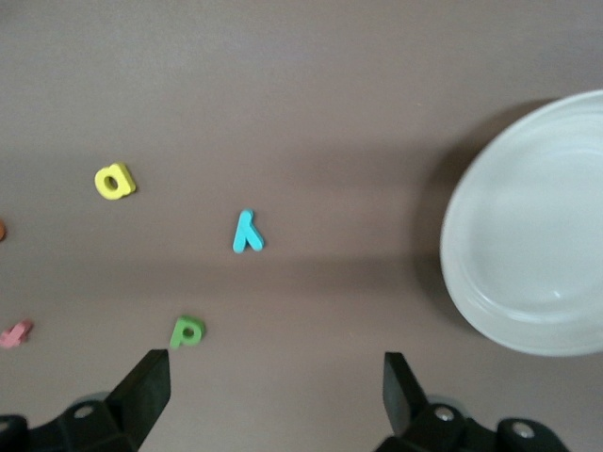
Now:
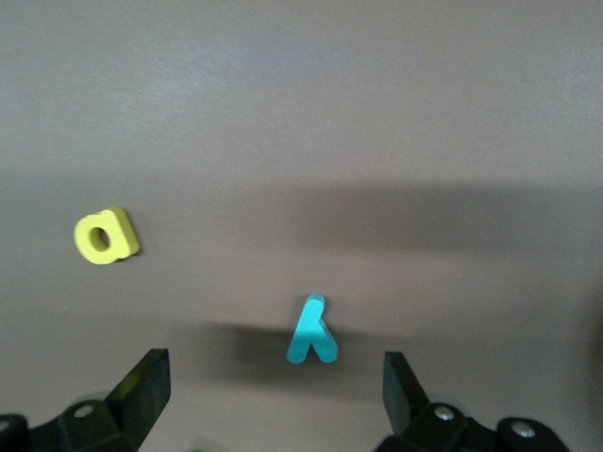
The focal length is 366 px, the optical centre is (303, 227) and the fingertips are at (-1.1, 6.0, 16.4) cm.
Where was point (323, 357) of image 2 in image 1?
[254, 246]
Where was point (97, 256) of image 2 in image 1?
[110, 194]
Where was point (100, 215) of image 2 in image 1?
[110, 167]
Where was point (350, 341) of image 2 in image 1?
[270, 236]
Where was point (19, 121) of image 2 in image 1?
[50, 112]
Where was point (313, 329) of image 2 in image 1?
[246, 230]
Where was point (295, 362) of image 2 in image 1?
[237, 251]
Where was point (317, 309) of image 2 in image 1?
[248, 217]
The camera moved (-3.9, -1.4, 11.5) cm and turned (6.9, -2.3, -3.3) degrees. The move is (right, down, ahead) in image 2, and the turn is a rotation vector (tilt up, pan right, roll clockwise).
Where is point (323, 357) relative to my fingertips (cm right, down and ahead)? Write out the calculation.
In image 1: (254, 246)
Lens distortion: small
Without the rotation = (254, 246) rotated by (-6.9, 2.3, 3.3) degrees = (266, 288)
Shift in y = 288 - 357 = -69 px
Pixels from centre = 288 - 227 = 61 px
Depth = (focal length * move down - pixels from centre * move ahead) / shift = (366 * (-1.4) - 61 * 11.5) / (-69) = (-512.4 - 701.5) / (-69) = -1213.9 / (-69) = 17.6 cm
Right of the camera = (x - centre x) * depth / focal length = (323 - 303) * 17.6 / 366 = 1.0 cm
Down from the camera = (y - centre y) * depth / focal length = (357 - 227) * 17.6 / 366 = 6.3 cm
Offset = (right, down, depth) - fingertips = (1.0, 6.3, 17.6) - (-1.1, 6.0, 16.4) = (2.1, 0.3, 1.2) cm
Between the fingers? maybe
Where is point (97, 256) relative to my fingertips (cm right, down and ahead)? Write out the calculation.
In image 1: (110, 194)
Lens distortion: small
Without the rotation = (110, 194) rotated by (-6.9, 2.3, 3.3) degrees = (130, 228)
Shift in x = 130 - 97 = 33 px
Pixels from centre = 130 - 303 = -173 px
Depth = (focal length * move right - pixels from centre * move ahead) / shift = (366 * (-3.9) - (-173) * 11.5) / 33 = (-1427.4 - (-1989.5)) / 33 = 562.1 / 33 = 17.0 cm
Right of the camera = (x - centre x) * depth / focal length = (97 - 303) * 17.0 / 366 = -9.6 cm
Down from the camera = (y - centre y) * depth / focal length = (256 - 227) * 17.0 / 366 = 1.3 cm
Offset = (right, down, depth) - fingertips = (-9.6, 1.3, 17.0) - (-1.1, 6.0, 16.4) = (-8.5, -4.7, 0.6) cm
Between the fingers? no
